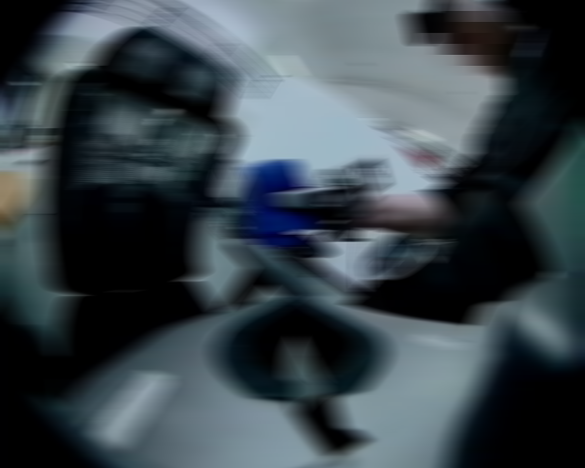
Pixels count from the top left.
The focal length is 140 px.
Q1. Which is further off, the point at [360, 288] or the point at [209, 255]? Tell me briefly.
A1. The point at [360, 288] lies farther out.

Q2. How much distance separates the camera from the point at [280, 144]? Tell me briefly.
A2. It's roughly 2.38 meters from the lens.

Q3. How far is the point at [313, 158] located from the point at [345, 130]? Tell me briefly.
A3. Around 0.68 meters, point to point.

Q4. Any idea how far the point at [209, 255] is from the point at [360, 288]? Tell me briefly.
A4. 2.10 meters or so.

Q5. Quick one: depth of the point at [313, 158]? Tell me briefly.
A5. Depth: 2.10 meters.

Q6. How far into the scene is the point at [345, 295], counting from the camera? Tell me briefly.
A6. Maybe 1.84 meters.

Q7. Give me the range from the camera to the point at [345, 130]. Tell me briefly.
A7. The depth is 1.84 meters.

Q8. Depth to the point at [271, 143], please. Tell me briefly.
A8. 2.48 meters or so.

